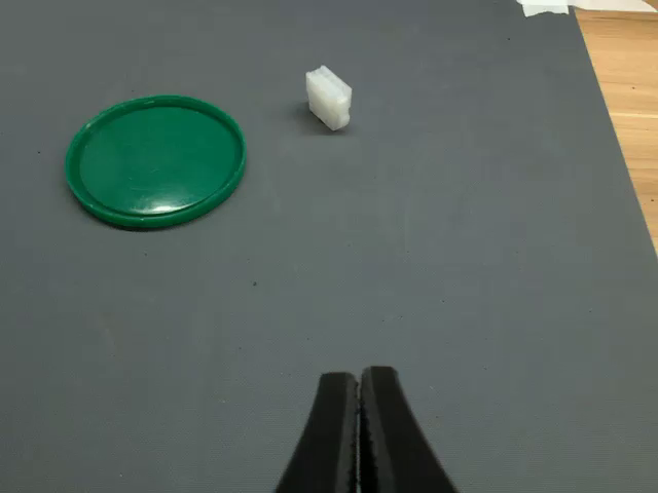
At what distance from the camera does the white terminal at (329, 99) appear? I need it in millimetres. roughly 325 millimetres
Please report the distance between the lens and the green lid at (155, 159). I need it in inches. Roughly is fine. roughly 13 inches
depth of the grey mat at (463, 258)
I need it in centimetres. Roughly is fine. roughly 29 centimetres
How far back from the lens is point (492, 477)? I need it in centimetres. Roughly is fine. roughly 23 centimetres
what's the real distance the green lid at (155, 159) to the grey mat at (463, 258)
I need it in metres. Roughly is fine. roughly 0.16 metres
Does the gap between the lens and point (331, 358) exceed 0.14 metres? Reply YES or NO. YES
